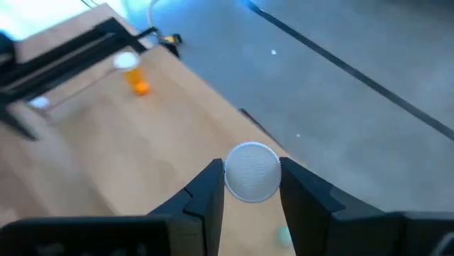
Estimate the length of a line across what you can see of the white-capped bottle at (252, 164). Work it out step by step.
True span ≈ 2.6 cm
Endpoints: (252, 141), (252, 203)
Span in pixels = 203 − 141 = 62 px
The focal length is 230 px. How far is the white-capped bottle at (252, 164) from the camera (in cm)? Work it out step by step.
Distance = focal length × true span ÷ span in pixels = 230 × 2.6 ÷ 62 = 9.6 cm
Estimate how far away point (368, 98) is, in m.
1.569
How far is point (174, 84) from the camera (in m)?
0.340
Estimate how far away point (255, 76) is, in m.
1.642
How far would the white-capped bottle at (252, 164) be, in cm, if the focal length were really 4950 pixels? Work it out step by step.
Distance = focal length × true span ÷ span in pixels = 4950 × 2.6 ÷ 62 = 207.6 cm
